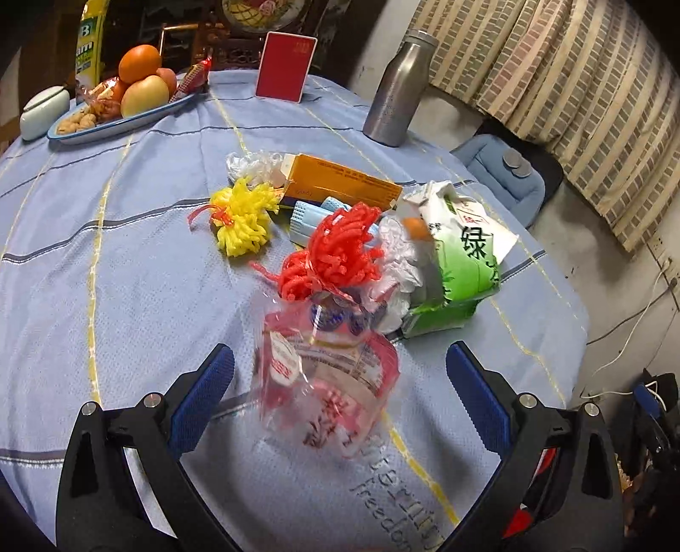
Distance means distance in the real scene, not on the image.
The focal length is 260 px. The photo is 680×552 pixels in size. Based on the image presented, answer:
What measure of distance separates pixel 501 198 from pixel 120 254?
1.138 m

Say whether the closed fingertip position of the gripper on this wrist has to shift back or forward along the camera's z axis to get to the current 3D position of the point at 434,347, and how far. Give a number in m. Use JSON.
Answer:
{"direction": "forward", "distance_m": 0.039}

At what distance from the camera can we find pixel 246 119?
325 mm

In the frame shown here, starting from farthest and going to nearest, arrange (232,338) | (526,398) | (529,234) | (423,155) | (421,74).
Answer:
(423,155) > (529,234) > (421,74) > (232,338) > (526,398)

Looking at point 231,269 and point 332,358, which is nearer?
point 332,358

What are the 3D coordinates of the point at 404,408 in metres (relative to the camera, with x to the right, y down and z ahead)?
(0.037, 0.080, 0.135)

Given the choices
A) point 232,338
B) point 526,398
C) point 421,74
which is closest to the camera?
point 526,398

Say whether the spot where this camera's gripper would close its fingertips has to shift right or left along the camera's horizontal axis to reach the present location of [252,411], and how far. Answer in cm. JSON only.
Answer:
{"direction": "left", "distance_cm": 4.3}

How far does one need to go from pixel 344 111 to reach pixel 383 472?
0.560m

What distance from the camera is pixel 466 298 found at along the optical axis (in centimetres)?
12.6

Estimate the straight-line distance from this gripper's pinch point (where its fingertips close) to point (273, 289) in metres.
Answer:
0.058

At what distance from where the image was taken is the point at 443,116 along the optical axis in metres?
1.091

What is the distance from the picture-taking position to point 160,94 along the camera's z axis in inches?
9.75

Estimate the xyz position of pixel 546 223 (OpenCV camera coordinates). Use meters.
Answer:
(0.862, -0.201, 0.836)

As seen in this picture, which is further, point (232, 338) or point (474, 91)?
point (474, 91)

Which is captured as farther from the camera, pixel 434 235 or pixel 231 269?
pixel 231 269

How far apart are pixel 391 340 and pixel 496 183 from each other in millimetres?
1027

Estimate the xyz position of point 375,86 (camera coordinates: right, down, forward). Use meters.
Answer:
(0.228, -1.204, 1.379)

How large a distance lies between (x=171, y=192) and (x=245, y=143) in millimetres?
129

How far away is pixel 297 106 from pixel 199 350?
1.512 feet

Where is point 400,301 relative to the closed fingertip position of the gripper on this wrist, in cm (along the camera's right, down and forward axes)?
(3.4, -1.8, 1.4)

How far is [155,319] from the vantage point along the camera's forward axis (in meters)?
0.122

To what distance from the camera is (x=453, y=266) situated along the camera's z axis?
0.122 metres

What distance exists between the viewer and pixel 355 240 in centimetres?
13.0

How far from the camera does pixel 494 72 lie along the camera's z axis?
0.679 metres

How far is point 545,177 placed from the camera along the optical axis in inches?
29.42
